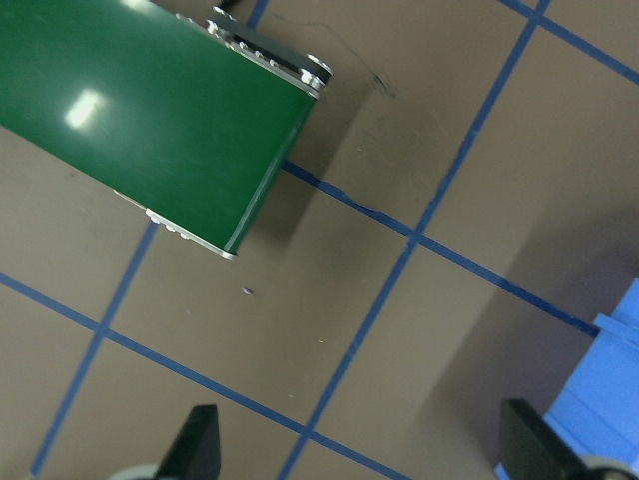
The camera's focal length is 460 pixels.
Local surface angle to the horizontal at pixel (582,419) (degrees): 87
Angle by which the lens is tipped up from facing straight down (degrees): 7
